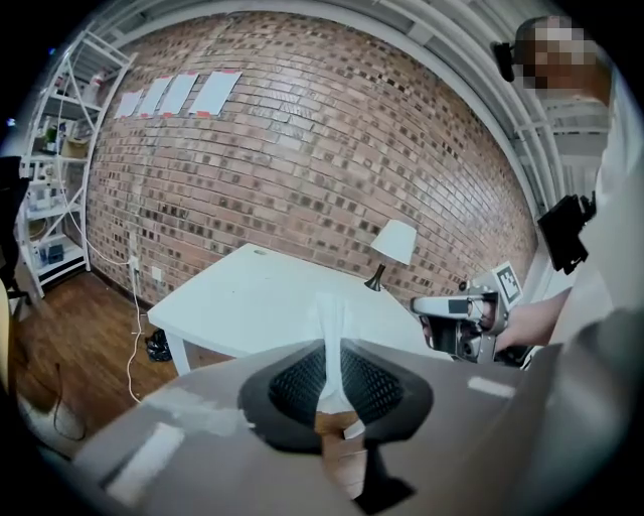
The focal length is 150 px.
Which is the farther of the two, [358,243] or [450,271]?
[450,271]

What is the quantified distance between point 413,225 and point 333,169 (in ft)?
1.844

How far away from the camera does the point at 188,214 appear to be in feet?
2.110

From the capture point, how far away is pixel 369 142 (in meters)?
0.661

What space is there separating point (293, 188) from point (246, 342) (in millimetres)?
680

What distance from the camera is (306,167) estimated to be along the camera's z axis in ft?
2.197

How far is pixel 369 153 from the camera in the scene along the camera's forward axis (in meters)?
0.680

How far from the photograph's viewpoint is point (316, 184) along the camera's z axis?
0.703 metres

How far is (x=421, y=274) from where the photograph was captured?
0.957 metres

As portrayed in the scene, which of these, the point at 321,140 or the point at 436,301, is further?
the point at 321,140

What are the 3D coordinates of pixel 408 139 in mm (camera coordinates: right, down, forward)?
(465, -701, 669)

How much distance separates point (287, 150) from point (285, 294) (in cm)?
67.0

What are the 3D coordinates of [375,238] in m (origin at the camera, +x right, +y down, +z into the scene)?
(0.254, -0.122, 0.757)

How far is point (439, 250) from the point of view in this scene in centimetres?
91.9

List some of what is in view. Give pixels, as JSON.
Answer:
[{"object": "tissue", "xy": [330, 338]}]

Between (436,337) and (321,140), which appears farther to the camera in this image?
(321,140)

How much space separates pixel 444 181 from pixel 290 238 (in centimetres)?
102.5

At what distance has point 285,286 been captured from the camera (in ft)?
1.577
